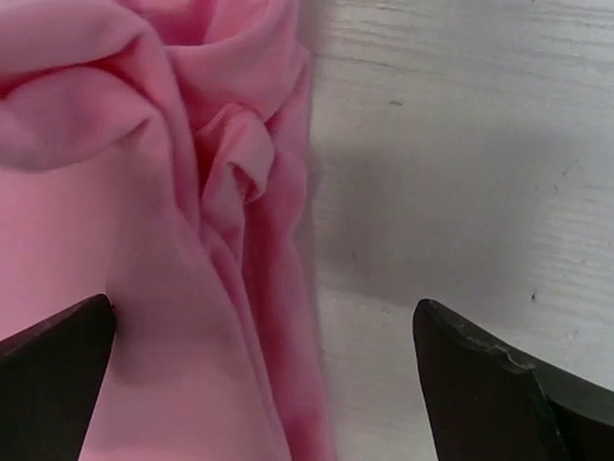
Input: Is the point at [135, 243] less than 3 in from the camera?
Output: nope
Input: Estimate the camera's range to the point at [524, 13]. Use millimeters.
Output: It's roughly 136 mm from the lens.
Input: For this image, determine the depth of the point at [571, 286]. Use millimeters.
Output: I'd estimate 156 mm.
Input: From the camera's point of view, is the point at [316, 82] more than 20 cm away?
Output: nope
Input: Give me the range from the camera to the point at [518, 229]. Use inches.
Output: Looks like 6.1 in.
